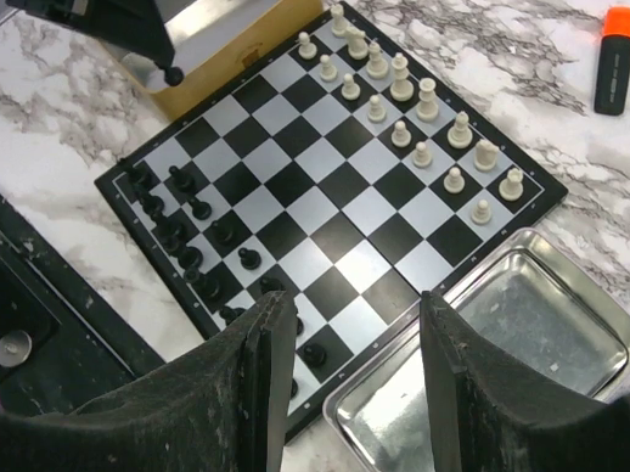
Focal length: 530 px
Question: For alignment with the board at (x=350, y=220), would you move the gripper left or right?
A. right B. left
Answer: B

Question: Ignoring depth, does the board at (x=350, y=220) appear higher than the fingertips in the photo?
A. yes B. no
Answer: A

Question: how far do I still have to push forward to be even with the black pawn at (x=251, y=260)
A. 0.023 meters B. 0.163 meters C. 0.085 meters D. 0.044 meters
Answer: B

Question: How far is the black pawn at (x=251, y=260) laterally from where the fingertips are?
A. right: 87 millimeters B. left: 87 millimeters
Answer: B

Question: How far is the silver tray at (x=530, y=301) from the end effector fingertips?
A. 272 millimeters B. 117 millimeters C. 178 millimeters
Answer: A

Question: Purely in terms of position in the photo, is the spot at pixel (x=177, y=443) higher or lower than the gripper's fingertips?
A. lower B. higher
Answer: A

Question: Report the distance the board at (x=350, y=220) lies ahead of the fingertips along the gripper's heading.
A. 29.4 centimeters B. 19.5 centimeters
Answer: B

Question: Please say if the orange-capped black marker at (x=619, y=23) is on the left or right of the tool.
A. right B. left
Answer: A

